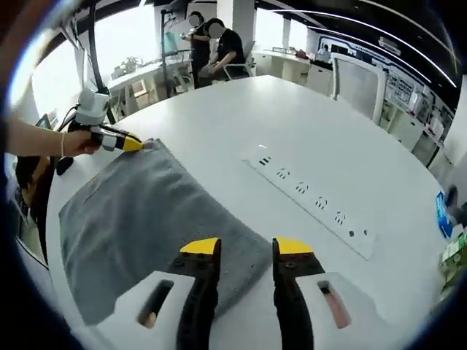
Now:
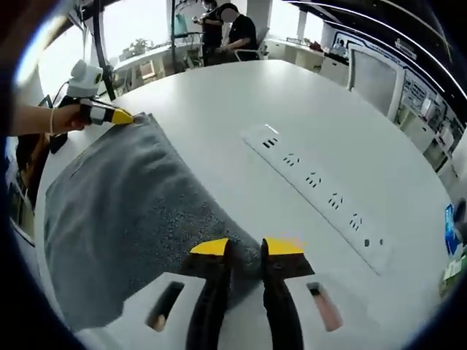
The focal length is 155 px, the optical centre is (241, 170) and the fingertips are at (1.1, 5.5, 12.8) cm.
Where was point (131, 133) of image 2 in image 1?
[143, 158]
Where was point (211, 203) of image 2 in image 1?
[226, 214]
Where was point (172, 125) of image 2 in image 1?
[173, 146]
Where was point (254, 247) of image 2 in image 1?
[266, 247]
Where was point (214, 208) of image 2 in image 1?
[229, 218]
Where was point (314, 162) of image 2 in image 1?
[304, 173]
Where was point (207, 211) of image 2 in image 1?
[224, 221]
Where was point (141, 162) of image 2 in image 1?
[160, 185]
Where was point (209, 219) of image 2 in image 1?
[226, 227]
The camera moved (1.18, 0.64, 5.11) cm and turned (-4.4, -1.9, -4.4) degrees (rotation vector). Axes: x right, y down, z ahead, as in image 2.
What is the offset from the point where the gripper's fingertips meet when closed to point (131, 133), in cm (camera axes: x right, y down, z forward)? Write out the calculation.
Match in image 1: (143, 158)
Lens distortion: too large to triangulate
Depth by eye ≈ 22.5 cm
Right of the camera ≈ -20.1 cm
Down from the camera ≈ -6.8 cm
Offset = (right, down, depth) − fingertips = (-20.1, -6.8, 22.5) − (1.1, 5.5, 12.8) = (-21.2, -12.3, 9.7) cm
If I closed now, would that point be between the fingertips? no
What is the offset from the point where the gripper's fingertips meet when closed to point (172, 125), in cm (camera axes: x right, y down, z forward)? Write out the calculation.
Match in image 1: (173, 146)
Lens distortion: too large to triangulate
Depth by eye ≈ 24.6 cm
Right of the camera ≈ -12.2 cm
Down from the camera ≈ -8.0 cm
Offset = (right, down, depth) − fingertips = (-12.2, -8.0, 24.6) − (1.1, 5.5, 12.8) = (-13.3, -13.5, 11.8) cm
If I closed now, would that point be between the fingertips? no
